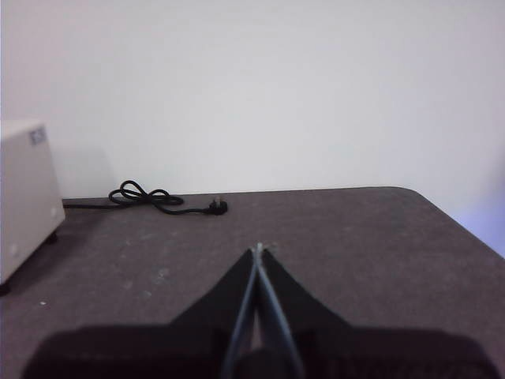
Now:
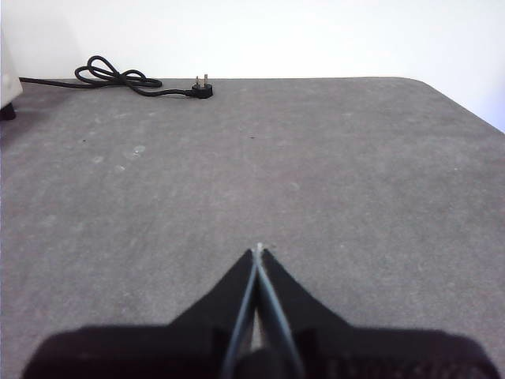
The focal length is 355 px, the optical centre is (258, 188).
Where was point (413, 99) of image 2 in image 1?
[406, 210]
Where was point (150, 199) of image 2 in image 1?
hidden
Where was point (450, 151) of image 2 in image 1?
[440, 269]
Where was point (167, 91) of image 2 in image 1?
[188, 210]
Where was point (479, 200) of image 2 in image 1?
[466, 322]
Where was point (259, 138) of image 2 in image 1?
hidden
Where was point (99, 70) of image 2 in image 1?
[130, 192]
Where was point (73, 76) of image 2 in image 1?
[106, 197]
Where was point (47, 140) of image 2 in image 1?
[85, 265]
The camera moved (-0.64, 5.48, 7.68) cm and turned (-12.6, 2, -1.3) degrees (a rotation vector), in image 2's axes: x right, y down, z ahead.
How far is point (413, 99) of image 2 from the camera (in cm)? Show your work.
Match in image 1: (406, 210)
Lens distortion: small
Corrected for the turn = (406, 210) rotated by (12.6, -2, 1.3) degrees = (393, 135)
Parallax in y = 135 - 99 = 36 px
Pixels from centre = 135 - 188 = -53 px
Depth = (focal length * move down - pixels from centre * move ahead) / parallax = (355 * 5.48 - (-53) * 7.68) / 36 = (1945.4 - (-407.04)) / 36 = 2352.44 / 36 = 65.3 cm
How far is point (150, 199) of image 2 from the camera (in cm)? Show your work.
Match in image 1: hidden, so can't triangulate
Depth by eye ~ 36.8 cm
